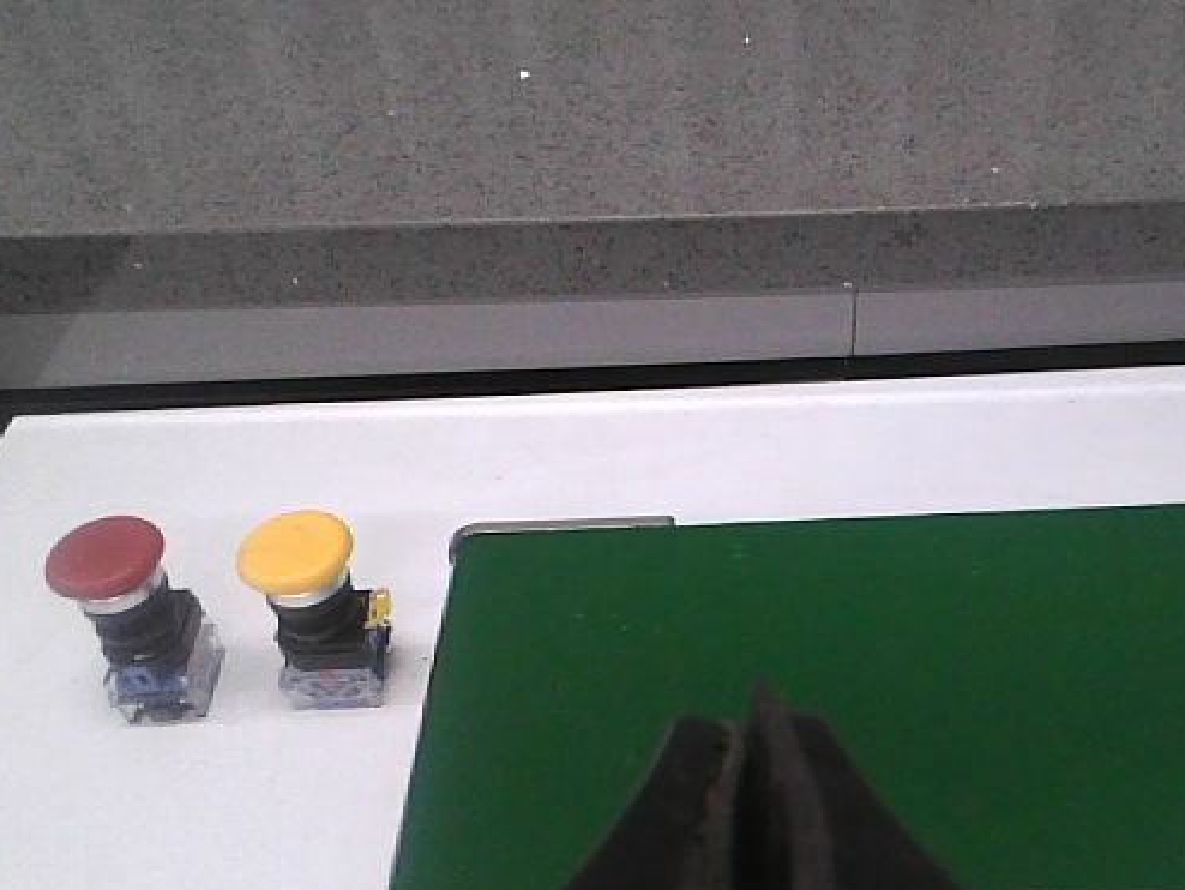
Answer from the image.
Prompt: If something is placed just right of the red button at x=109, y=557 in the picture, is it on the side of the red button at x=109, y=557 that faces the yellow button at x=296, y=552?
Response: Yes

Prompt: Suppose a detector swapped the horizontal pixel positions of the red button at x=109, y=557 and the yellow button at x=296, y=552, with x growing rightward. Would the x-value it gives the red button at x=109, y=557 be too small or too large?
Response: Too large

